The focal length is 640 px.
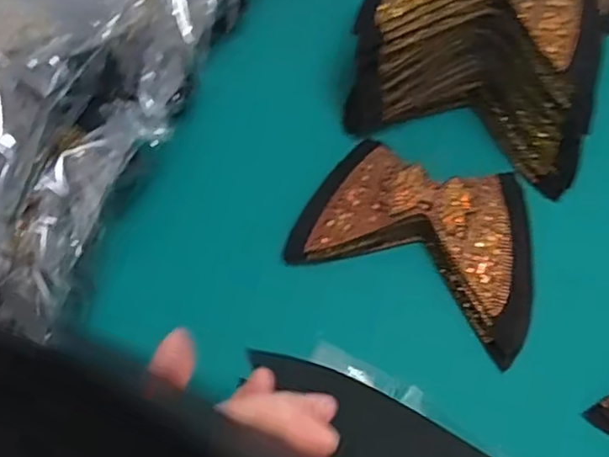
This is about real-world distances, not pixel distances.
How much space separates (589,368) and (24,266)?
0.523 meters

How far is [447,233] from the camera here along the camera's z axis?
1.923 feet

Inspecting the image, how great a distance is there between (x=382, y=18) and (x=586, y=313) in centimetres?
34.3

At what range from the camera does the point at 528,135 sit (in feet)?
2.092

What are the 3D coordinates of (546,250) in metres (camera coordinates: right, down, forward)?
(0.233, 0.022, 0.650)

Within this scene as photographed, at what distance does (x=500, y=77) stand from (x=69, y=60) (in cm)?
40.2

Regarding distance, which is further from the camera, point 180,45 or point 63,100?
point 180,45

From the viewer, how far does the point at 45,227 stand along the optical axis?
490 millimetres

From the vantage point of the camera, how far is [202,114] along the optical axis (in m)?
0.682

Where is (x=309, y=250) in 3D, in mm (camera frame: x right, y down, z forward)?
(3, 20, 590)

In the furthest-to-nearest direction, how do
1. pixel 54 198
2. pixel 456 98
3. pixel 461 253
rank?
pixel 456 98 > pixel 461 253 > pixel 54 198

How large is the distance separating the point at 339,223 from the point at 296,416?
38.9cm

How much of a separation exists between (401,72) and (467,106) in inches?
3.53

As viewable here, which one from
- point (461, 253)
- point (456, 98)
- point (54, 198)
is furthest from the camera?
point (456, 98)

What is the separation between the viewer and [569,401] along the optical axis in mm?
638

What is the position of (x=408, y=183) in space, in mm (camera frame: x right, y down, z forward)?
(95, -42, 611)

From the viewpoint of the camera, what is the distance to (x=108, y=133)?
0.542 meters

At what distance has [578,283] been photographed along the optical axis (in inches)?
25.44

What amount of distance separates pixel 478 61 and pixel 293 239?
0.252m

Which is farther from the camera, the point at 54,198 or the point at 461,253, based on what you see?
the point at 461,253

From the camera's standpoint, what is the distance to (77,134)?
1.750 feet

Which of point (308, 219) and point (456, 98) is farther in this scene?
point (456, 98)

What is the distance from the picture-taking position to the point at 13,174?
449 mm
